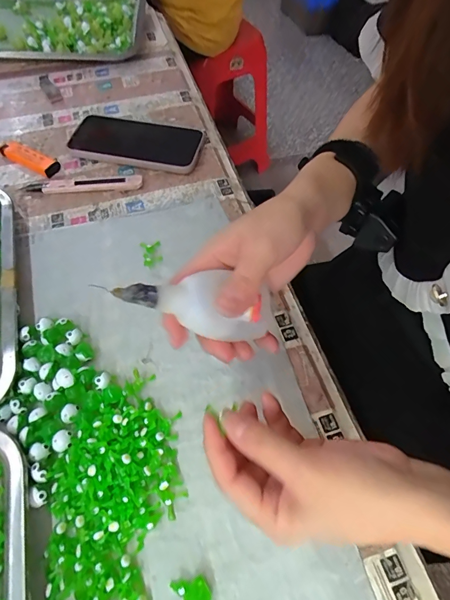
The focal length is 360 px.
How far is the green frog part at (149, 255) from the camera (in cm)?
37.3
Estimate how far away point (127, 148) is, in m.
0.45
